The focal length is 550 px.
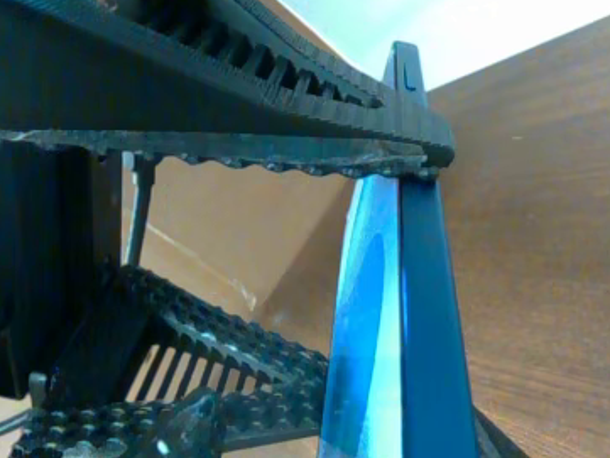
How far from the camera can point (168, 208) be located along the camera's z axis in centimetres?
77.8

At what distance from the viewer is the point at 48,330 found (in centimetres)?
14.2

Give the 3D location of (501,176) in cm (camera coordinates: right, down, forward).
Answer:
(19.3, -5.2, 53.0)

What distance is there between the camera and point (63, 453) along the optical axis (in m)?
0.124

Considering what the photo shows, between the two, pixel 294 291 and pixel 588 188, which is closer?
pixel 588 188

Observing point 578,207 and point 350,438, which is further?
point 578,207

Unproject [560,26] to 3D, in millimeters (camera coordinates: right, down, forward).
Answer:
(290, -231, 602)

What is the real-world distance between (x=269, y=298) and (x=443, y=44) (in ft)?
1.449

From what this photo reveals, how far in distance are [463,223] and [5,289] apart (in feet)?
1.551

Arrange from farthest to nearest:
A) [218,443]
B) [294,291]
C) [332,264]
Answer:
[294,291] → [332,264] → [218,443]

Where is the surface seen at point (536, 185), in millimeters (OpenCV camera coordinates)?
(205, -39, 474)

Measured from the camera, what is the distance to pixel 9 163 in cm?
9.9

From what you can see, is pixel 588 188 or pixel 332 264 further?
pixel 332 264

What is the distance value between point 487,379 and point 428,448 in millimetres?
341

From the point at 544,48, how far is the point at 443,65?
0.174m

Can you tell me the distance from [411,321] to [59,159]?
0.093 meters

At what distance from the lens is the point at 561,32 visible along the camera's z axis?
608 millimetres

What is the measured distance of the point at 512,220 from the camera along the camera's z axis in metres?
0.469

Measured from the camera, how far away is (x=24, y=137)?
0.251ft

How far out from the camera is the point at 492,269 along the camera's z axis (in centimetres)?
44.8

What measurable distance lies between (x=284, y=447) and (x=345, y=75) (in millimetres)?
491

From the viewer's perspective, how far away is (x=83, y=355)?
145 millimetres

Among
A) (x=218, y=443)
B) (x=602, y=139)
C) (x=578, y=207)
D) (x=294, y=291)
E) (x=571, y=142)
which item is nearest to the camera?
(x=218, y=443)
